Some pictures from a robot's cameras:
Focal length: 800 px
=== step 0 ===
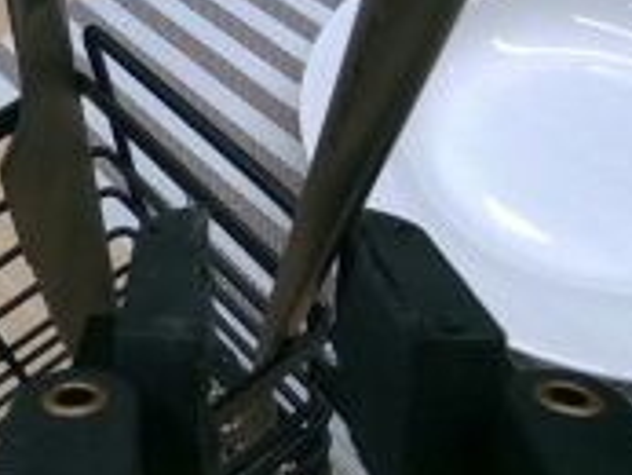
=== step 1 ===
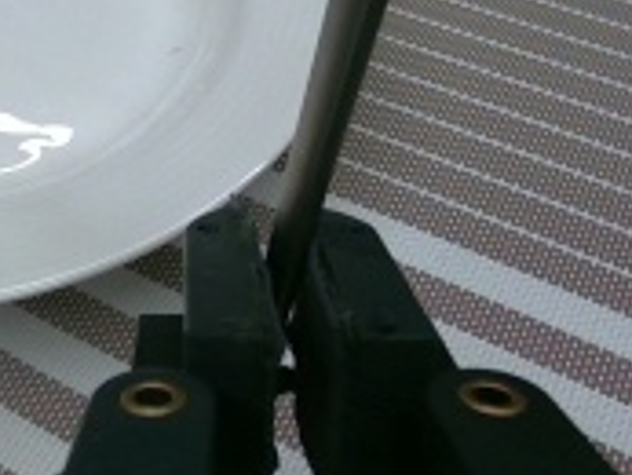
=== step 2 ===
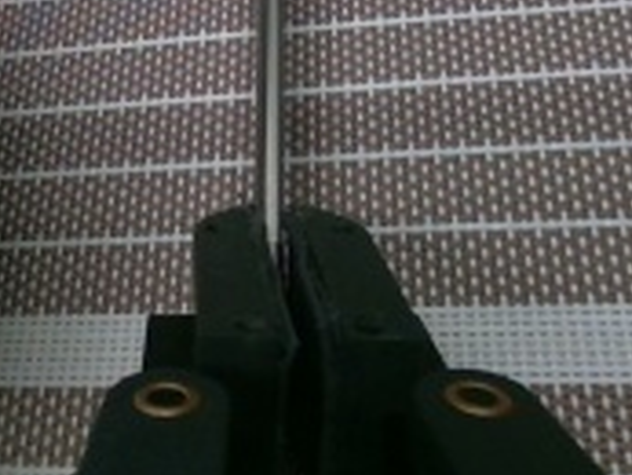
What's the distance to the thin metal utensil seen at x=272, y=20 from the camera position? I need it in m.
0.134 meters
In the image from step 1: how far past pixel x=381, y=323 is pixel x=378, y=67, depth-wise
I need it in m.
0.168 meters
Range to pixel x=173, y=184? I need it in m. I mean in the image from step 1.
0.178 meters
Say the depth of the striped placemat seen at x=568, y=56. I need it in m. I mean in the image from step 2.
0.132 meters
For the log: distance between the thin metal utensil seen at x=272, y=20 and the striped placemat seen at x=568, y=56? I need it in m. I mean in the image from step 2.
0.048 meters
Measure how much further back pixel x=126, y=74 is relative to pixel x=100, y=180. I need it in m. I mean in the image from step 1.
0.042 meters
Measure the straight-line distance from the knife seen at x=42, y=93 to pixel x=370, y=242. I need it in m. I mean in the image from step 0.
0.091 meters
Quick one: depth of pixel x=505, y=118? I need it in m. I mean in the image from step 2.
0.128 meters
